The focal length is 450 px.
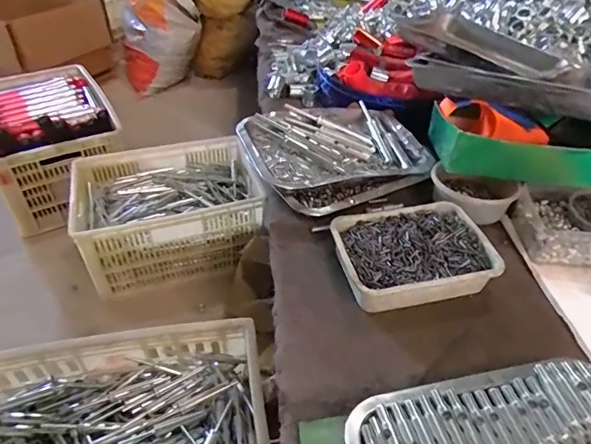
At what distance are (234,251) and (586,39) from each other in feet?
2.867

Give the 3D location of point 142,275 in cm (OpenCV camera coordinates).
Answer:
(-38.2, 13.3, 111.9)

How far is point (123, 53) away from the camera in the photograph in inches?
80.19

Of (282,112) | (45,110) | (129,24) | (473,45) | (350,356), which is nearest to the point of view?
(350,356)

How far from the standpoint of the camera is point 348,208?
1.914 feet

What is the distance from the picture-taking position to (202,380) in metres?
0.780

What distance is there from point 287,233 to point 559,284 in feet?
1.078

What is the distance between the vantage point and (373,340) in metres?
0.478

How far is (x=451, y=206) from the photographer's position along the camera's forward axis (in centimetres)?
57.0

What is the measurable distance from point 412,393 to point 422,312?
0.130 m

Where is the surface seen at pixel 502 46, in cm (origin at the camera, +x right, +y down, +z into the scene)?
(35.6, -30.1, 76.8)

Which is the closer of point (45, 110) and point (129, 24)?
point (45, 110)

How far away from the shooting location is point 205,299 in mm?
1230

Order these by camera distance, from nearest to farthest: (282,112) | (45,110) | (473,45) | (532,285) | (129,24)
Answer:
(532,285) < (282,112) < (473,45) < (45,110) < (129,24)

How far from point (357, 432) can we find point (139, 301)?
96.1 centimetres

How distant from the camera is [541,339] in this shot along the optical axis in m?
0.473

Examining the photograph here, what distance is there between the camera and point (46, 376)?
2.504ft

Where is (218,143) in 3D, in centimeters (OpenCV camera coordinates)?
(-21.7, -22.1, 125.9)

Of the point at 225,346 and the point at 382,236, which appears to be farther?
the point at 225,346

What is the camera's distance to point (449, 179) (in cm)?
63.8

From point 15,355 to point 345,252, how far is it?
1.881ft

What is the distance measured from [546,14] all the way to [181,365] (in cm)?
93.9

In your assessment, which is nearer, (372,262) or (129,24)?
(372,262)
